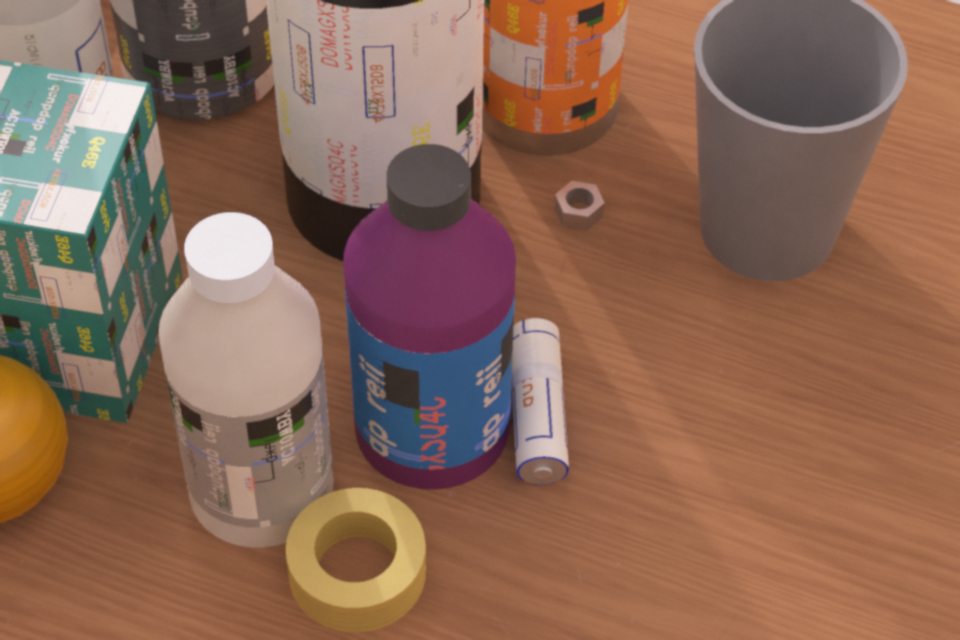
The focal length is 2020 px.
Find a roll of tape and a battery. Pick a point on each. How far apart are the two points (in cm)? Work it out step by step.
Roll of tape: pixel (351, 522), depth ≈ 79.4 cm
Battery: pixel (538, 403), depth ≈ 81.9 cm
Gap in the image plane ≈ 8.7 cm
Depth gap = 81.9 - 79.4 = 2.5 cm
Distance = sqrt(gap in the image plane^2 + depth gap^2) = sqrt(8.7^2 + 2.5^2) = 9.1 cm
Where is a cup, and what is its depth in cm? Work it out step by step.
Location: (777, 170)
Edge pixels: (697, 140), (879, 140)
Apparent size = 879 - 697 = 182 px
Physical size ≈ 7.5 cm
Distance from the camera = focal length * physical size / apparent size = 2020 * 7.5 / 182 = 83.2 cm
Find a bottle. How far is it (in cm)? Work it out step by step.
Location: (246, 385)
Edge pixels: (168, 387), (324, 372)
Apparent size = sqrt((324 - 168)^2 + (387 - 372)^2) = 157 px
Physical size ≈ 5.7 cm
Distance from the camera = focal length * physical size / apparent size = 2020 * 5.7 / 157 = 73.3 cm
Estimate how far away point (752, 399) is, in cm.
84.7
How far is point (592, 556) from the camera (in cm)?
79.9
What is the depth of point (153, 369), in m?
0.853
